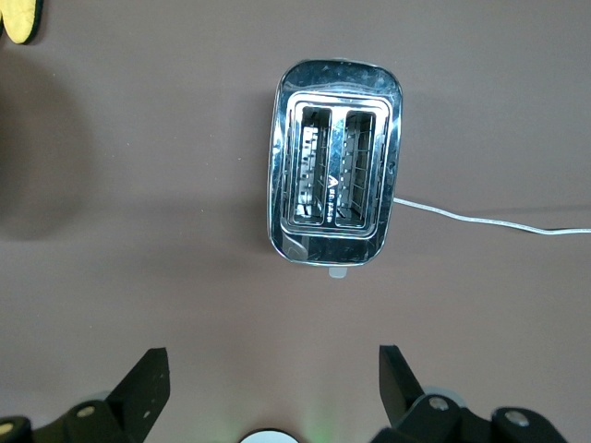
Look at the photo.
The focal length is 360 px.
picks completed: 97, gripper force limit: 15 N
What's the end-to-end length of the toaster at (x=333, y=174)?
around 24.6 cm
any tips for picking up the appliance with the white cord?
unplug it, let it cool, grip the sides
For a 21 cm opening, is the toaster at (x=333, y=174) narrow enough? (yes/no)
yes
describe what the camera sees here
A shiny metal toaster with a white cord sits on a plain grey-brown surface, with black gripper fingers at the bottom, part of a white round object between them and a bit of something yellow in the top left corner.
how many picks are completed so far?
97 picks are completed.
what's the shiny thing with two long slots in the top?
a two-slot toaster
